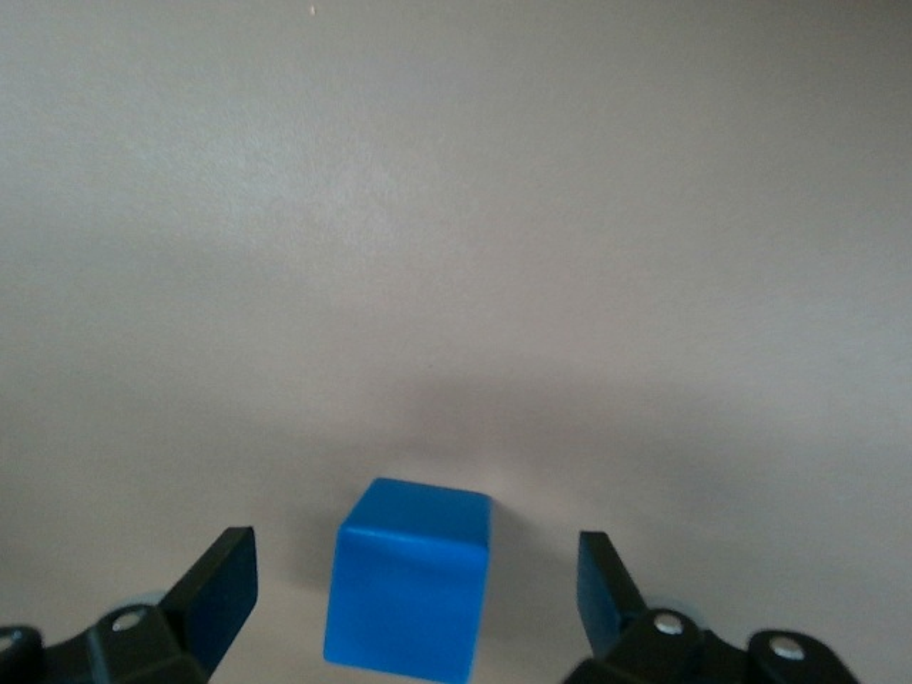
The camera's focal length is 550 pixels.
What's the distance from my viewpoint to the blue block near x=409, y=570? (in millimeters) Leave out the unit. 174
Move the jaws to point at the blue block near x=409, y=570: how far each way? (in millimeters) left 5 and down 13
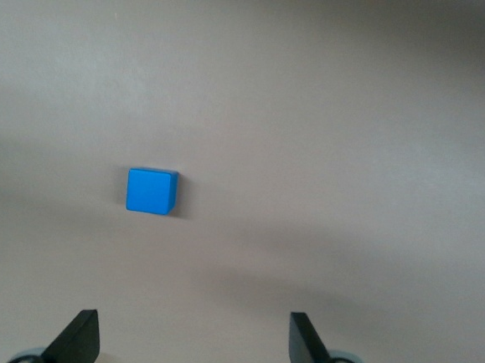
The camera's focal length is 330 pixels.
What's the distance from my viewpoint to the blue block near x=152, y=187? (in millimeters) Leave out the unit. 370
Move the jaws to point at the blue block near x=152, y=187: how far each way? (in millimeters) left 63 and up 52
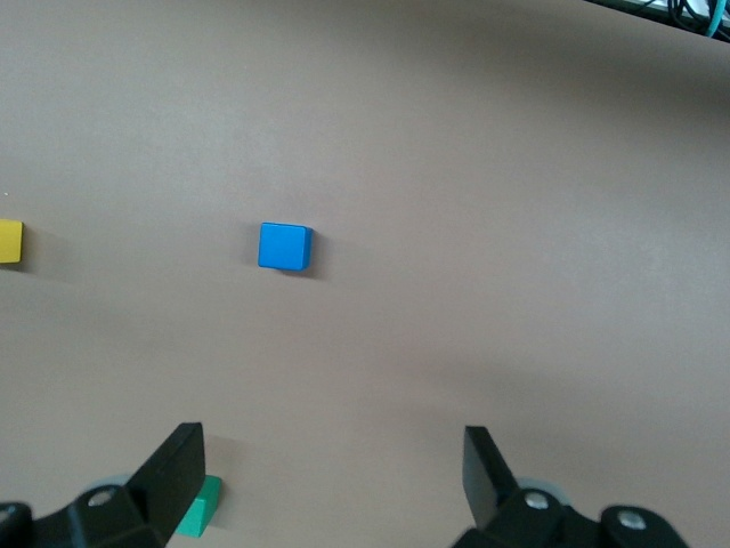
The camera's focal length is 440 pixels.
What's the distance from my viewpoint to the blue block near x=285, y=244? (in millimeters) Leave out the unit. 480
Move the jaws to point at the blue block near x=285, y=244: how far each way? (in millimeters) left 75 and up 56
